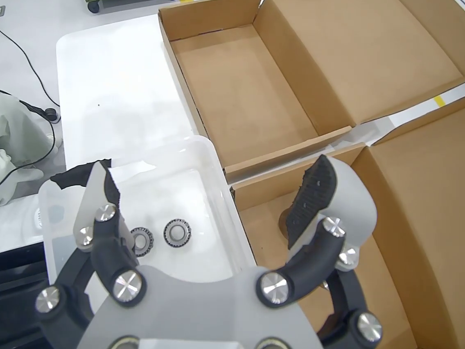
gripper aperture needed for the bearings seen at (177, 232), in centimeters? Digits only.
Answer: 3.7
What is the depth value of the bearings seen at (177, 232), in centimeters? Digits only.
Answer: 27.5
